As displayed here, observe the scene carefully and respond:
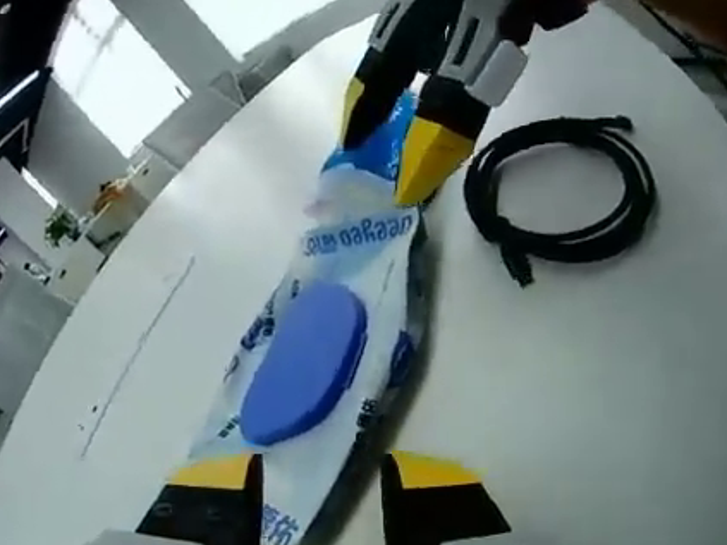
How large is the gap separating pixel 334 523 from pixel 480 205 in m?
0.20

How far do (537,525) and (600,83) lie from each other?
0.35 meters

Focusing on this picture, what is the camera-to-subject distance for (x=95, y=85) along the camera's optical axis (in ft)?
9.21

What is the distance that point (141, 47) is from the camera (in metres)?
2.36

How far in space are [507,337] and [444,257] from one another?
0.07m

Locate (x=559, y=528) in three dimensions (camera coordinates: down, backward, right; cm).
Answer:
(9.5, -9.8, 7.7)

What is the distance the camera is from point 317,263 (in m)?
0.27

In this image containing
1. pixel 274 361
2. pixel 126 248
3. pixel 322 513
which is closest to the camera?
pixel 322 513

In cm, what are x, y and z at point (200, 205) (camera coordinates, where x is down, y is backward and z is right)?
(-11.9, -58.3, -28.2)

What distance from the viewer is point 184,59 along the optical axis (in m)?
2.36

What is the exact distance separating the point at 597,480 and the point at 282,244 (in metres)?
0.30

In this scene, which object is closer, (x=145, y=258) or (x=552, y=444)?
(x=552, y=444)

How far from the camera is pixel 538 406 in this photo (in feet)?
0.45

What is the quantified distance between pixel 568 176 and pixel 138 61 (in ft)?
12.15

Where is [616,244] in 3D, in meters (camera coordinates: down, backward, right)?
(-0.015, -0.158, 0.133)

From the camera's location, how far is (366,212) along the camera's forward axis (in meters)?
0.28

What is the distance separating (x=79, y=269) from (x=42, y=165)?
385.5 centimetres

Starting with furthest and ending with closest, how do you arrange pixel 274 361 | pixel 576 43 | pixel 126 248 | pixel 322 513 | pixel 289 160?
pixel 126 248 > pixel 289 160 > pixel 576 43 > pixel 274 361 > pixel 322 513

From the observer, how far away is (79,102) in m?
3.06

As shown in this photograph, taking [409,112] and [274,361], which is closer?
[274,361]

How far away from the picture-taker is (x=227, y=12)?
197.3 centimetres

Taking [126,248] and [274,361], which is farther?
[126,248]

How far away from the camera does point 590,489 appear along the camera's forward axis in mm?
102
